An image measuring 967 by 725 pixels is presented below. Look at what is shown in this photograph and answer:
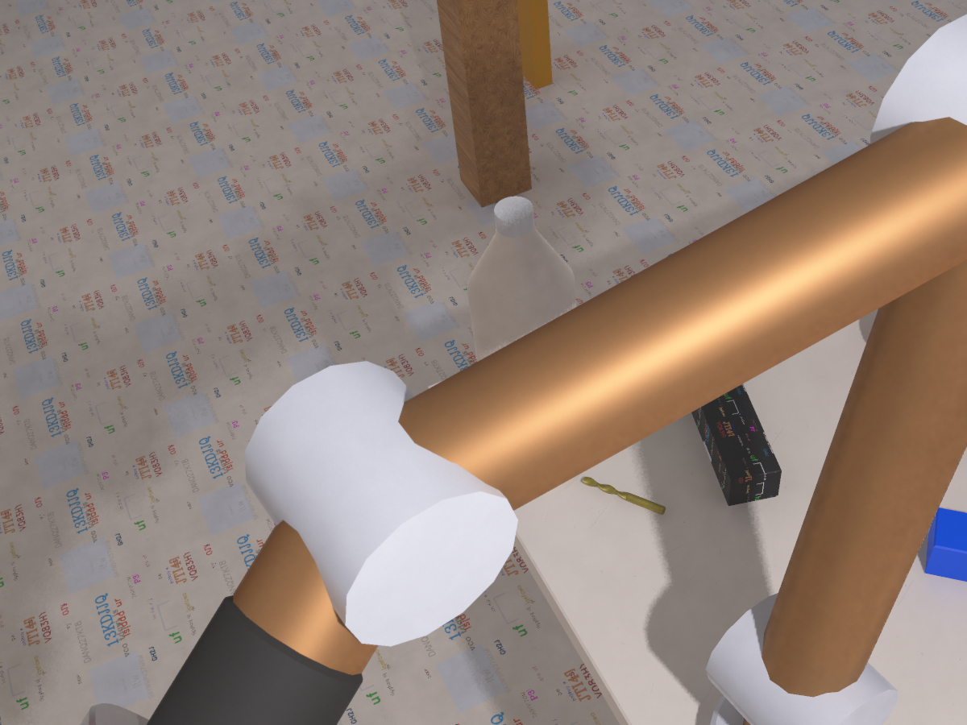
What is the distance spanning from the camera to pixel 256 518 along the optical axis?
2.024 meters

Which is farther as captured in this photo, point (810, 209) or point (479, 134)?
point (479, 134)

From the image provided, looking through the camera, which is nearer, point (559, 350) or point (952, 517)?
point (559, 350)

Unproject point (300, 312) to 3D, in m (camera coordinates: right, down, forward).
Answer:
(-0.364, -0.100, 2.362)

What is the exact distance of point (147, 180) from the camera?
8.872 feet

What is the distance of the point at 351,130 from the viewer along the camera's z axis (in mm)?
2763

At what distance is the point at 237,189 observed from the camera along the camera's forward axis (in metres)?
2.651

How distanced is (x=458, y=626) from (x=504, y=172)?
103.4cm

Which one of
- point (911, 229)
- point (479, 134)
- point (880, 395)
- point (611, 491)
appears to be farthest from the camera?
point (479, 134)

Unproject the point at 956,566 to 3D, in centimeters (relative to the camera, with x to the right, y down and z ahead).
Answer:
(39.5, 17.1, 99.3)

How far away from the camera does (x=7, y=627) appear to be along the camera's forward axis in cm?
192.0

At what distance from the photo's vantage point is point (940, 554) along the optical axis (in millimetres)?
989

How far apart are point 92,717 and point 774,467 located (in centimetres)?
69.4

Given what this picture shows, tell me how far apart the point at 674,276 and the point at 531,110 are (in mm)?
2295

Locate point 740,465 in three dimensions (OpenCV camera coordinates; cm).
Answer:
(22.9, 9.2, 106.1)

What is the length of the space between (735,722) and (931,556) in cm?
23.3

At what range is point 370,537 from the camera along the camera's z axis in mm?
484

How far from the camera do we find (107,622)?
1.910m

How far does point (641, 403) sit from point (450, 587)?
0.387 feet

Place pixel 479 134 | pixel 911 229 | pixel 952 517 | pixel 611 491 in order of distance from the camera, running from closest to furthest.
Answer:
1. pixel 911 229
2. pixel 952 517
3. pixel 611 491
4. pixel 479 134

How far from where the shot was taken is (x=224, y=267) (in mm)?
2474

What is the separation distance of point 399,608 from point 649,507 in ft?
1.950
